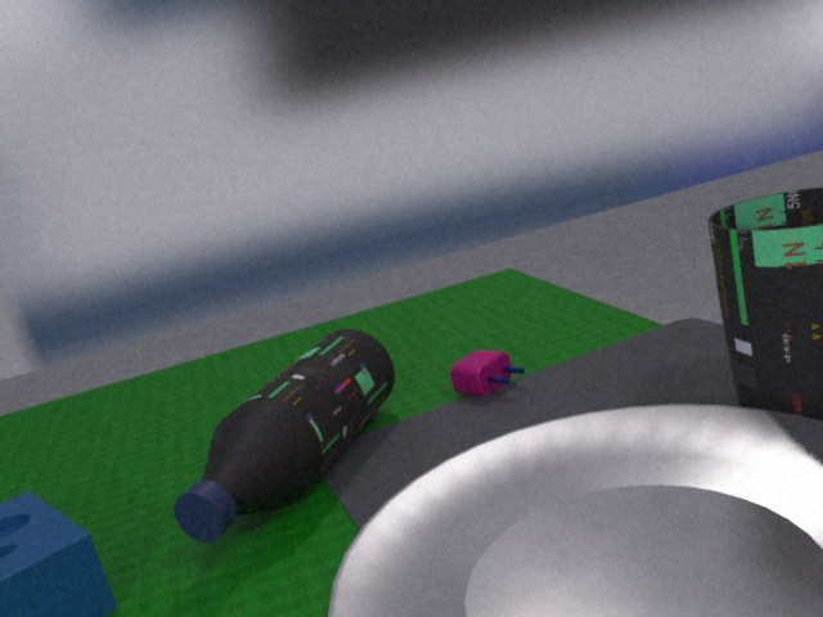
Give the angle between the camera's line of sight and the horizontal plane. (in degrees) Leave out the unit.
15
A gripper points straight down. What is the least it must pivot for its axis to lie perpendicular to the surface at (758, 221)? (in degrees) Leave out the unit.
90
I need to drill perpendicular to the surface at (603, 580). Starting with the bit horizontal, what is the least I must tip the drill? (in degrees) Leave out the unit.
90
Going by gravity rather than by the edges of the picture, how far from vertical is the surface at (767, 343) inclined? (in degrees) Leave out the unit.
2
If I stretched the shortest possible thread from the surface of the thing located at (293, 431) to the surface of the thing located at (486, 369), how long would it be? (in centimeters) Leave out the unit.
4.1
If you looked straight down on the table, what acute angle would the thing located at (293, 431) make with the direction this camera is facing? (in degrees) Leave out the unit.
24
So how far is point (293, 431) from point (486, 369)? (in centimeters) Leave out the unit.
16.9
